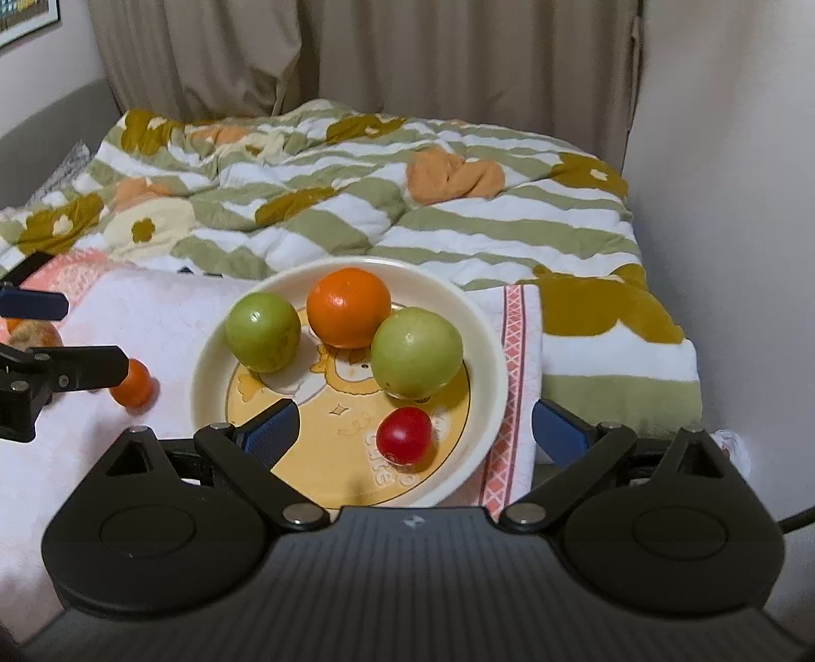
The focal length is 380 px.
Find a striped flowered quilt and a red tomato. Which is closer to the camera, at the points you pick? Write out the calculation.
Striped flowered quilt: at (255, 198), depth ≈ 76.3 cm
Red tomato: at (406, 431), depth ≈ 19.6 cm
Comparison: 19.6 < 76.3
Closer: red tomato
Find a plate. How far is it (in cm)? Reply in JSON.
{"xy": [335, 465], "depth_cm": 20.6}
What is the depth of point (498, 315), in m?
0.303
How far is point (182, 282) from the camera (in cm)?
33.1
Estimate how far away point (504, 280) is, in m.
0.506
